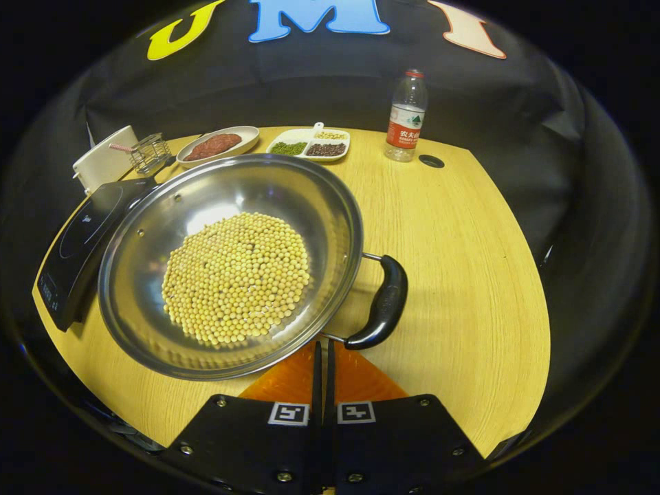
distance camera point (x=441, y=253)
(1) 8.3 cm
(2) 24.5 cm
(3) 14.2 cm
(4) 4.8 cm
2
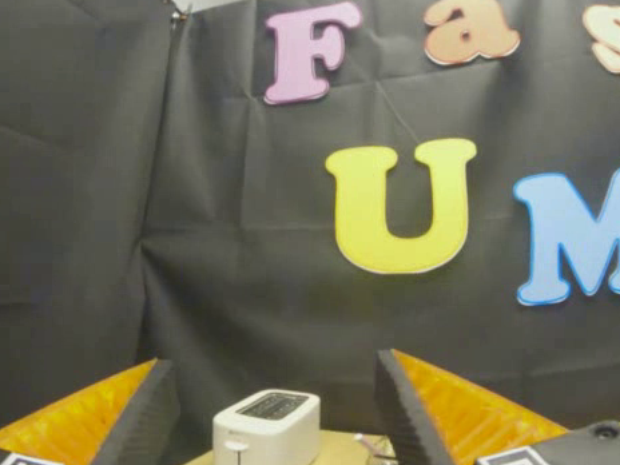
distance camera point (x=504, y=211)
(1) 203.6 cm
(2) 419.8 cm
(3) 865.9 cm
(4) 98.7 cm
4
